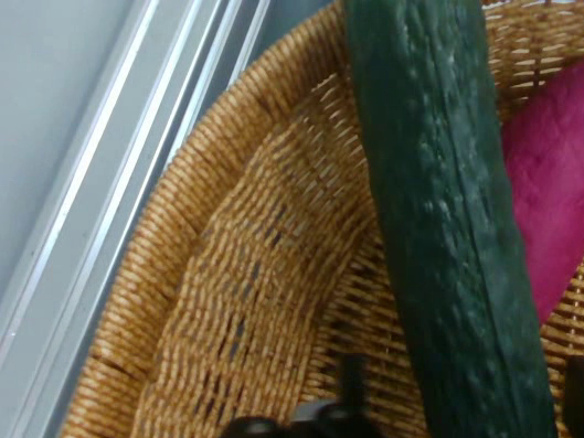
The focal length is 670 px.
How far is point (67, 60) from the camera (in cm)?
39.0
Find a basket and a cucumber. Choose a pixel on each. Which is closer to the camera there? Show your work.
Basket: pixel (251, 281), depth ≈ 24.1 cm
Cucumber: pixel (417, 52), depth ≈ 17.5 cm
Comparison: 17.5 < 24.1
Answer: cucumber
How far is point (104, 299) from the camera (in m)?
0.363
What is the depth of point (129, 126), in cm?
39.8
